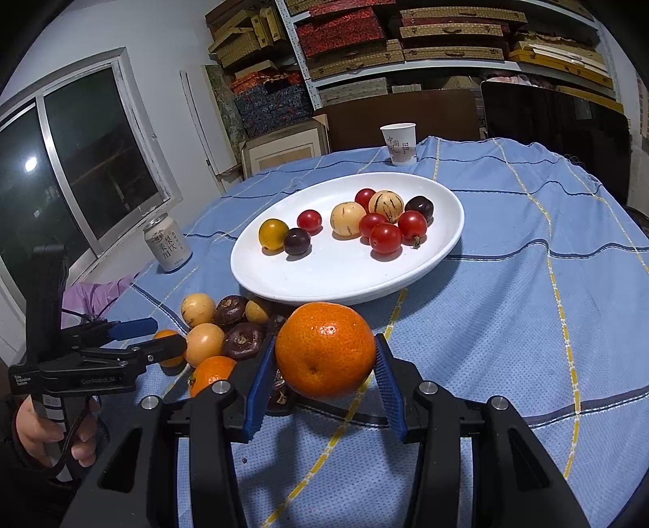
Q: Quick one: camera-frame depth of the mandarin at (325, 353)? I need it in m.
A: ~0.099 m
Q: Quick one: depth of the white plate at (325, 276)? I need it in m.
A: ~0.238 m
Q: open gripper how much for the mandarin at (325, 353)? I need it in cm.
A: ~4.5 cm
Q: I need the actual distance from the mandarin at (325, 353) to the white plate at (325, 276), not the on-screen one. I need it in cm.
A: ~14.3 cm
